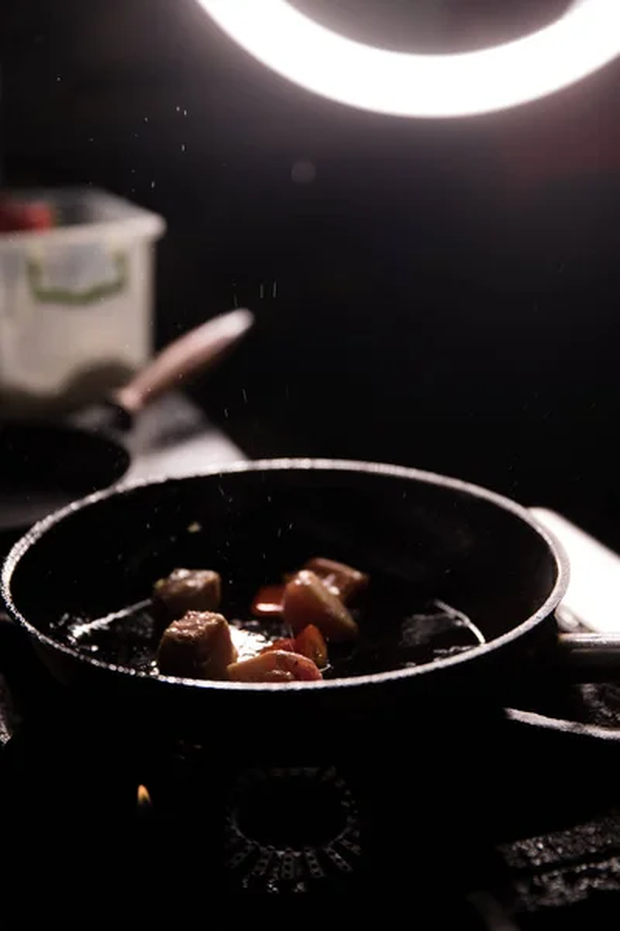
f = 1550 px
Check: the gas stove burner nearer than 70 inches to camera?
Yes.

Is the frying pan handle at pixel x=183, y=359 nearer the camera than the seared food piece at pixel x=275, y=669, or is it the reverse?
The seared food piece.

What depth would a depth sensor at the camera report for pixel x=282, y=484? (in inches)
37.3 inches.

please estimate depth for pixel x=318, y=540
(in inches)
37.9 inches.

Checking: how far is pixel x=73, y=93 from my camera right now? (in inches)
60.1 inches.

